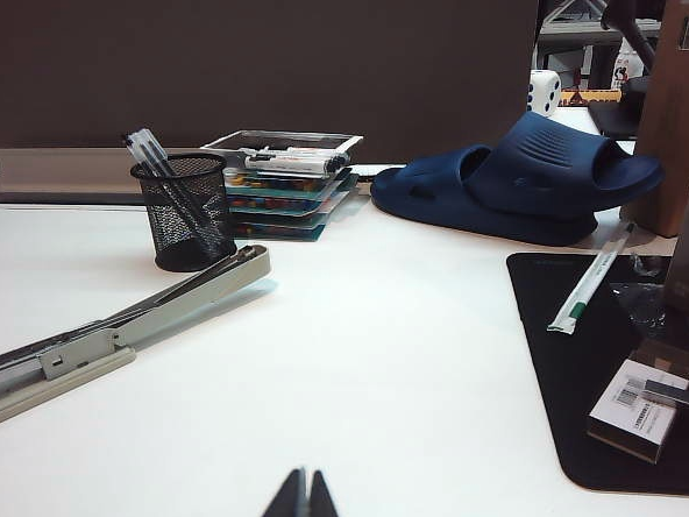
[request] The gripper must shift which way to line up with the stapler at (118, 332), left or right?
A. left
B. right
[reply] A. left
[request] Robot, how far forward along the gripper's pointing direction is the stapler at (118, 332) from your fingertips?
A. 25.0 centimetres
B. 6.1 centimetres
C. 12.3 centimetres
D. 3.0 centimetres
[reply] A. 25.0 centimetres
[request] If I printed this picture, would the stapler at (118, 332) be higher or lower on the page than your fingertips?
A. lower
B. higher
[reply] B. higher
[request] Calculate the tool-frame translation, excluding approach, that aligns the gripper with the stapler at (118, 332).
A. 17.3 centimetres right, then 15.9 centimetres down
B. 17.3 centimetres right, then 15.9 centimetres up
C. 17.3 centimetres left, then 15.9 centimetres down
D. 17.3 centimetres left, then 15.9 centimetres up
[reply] C. 17.3 centimetres left, then 15.9 centimetres down
